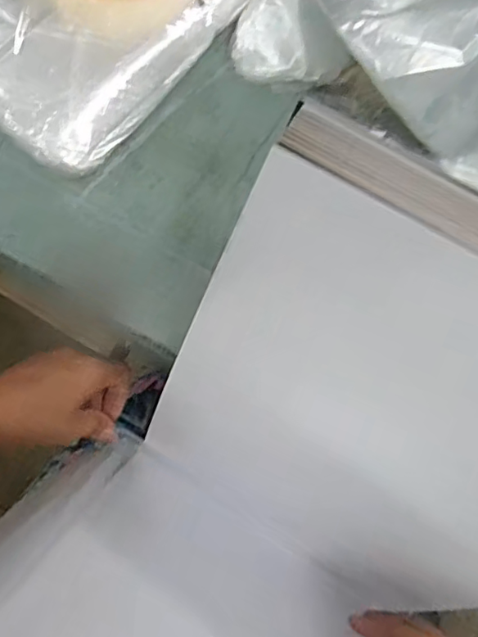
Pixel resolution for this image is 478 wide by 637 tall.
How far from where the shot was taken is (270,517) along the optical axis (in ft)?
1.32

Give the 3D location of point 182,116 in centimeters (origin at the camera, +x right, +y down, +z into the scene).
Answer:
(-4.6, -16.3, 42.4)

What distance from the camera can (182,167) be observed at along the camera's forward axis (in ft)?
1.35

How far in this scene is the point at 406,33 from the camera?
350 millimetres

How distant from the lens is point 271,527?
0.40 m

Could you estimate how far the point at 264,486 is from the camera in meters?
0.40

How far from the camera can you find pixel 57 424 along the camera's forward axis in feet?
1.17

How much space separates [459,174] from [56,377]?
0.33 m

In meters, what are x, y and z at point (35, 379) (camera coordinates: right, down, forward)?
(-0.133, 0.040, 0.349)

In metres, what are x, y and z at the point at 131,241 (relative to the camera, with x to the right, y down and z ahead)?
(-0.081, -0.057, 0.395)

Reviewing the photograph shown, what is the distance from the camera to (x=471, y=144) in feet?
1.32

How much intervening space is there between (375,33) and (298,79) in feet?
0.28

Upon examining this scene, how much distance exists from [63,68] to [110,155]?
0.07 metres

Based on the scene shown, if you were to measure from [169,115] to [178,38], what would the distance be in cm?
6.0

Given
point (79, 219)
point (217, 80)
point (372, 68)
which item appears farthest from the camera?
point (217, 80)

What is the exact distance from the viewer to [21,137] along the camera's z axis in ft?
1.25

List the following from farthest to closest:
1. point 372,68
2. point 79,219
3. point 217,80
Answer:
point 217,80, point 79,219, point 372,68

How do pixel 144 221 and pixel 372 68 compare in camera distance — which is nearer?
pixel 372 68

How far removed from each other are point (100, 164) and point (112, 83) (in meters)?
0.06

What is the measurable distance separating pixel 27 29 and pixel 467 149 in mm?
347

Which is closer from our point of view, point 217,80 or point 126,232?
point 126,232

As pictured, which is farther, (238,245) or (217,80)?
(217,80)

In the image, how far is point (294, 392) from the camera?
0.41m
